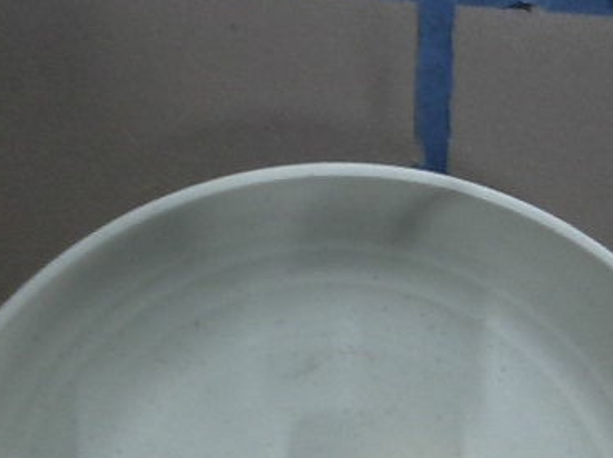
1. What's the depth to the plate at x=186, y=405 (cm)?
18.9 centimetres or so.
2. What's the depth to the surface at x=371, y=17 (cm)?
19.8 centimetres or so.
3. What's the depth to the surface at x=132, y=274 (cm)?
17.7 centimetres or so.
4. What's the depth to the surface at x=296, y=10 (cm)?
19.6 centimetres or so.
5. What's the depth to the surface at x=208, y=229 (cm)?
17.7 centimetres or so.
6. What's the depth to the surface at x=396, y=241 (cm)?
18.4 centimetres or so.
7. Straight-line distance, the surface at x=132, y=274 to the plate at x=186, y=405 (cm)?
Somewhere around 3.6 centimetres.
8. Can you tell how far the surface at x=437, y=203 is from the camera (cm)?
That's 17.7 centimetres.
